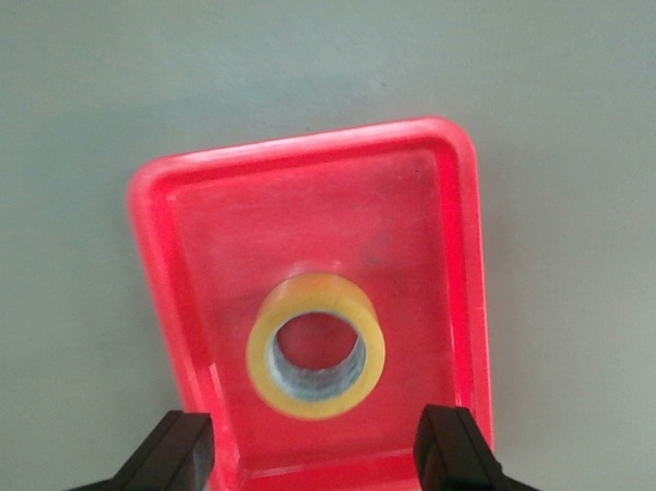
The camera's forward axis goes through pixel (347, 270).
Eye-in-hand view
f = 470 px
**Question:** What would the coordinates of the tape be in the camera's reference frame (x right, y down, z forward), in millimetres?
**Answer:** [-35, 104, 390]

